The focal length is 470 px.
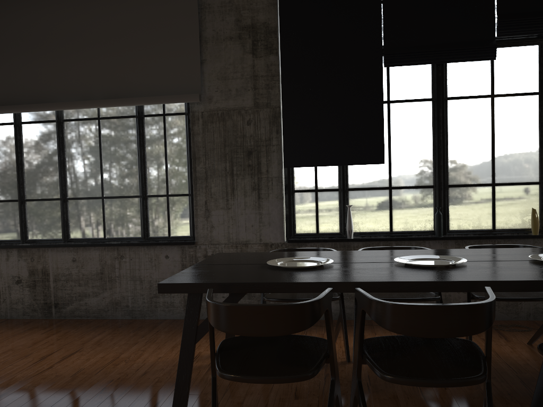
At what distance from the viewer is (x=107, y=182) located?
6.18m

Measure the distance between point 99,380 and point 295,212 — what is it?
9.63ft

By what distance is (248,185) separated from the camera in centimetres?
584

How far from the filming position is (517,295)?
4127mm

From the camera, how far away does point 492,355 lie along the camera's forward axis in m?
4.37

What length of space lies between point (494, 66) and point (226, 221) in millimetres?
3674

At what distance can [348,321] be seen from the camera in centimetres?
569

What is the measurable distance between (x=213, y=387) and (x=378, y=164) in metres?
3.61

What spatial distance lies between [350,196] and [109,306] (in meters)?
3.43

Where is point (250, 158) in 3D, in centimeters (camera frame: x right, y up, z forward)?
(-27, 74, 582)

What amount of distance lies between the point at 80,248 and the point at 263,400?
372 centimetres

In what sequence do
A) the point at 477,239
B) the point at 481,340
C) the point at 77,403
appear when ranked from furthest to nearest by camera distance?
the point at 477,239, the point at 481,340, the point at 77,403

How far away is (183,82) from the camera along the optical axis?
5831 mm

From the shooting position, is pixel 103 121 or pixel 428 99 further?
pixel 103 121

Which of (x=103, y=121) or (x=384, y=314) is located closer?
(x=384, y=314)

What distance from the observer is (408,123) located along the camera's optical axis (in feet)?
18.5

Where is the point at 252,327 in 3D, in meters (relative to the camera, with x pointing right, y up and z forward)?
(-0.10, -0.57, 2.46)

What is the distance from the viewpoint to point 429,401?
11.3 feet

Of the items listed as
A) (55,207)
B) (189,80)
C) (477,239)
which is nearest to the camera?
(477,239)

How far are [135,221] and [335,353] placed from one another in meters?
4.03

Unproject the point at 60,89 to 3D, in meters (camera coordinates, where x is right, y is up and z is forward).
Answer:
(-2.71, 1.67, 6.05)

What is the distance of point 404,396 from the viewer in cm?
356

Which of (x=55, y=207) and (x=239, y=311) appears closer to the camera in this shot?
(x=239, y=311)
